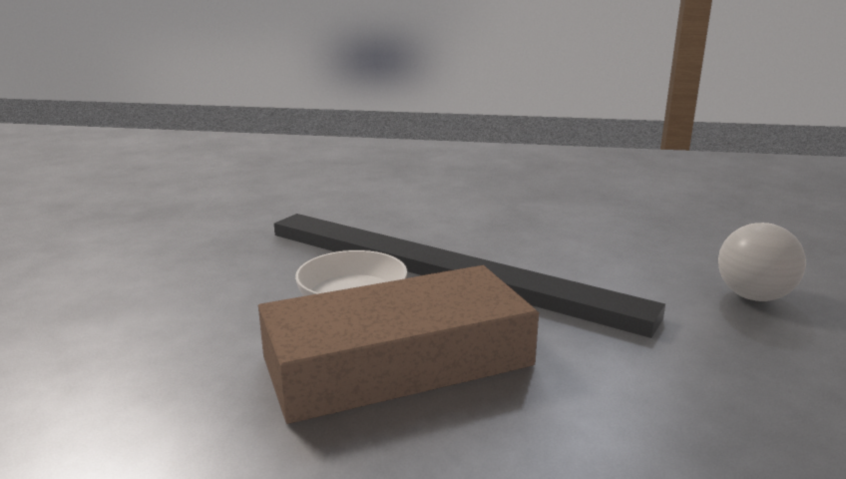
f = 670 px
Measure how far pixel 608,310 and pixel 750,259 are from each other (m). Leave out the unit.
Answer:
0.082
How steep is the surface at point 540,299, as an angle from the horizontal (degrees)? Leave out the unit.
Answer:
90
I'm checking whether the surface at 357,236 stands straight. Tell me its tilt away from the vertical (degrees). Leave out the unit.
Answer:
90
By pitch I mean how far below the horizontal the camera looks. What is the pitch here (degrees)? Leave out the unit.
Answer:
22
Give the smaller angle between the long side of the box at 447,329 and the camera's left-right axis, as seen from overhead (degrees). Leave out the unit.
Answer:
22
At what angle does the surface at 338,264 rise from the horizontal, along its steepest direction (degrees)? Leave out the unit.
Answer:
65
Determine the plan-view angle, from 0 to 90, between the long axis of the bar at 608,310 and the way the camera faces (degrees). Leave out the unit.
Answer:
57
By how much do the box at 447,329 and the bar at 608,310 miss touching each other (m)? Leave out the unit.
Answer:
0.023
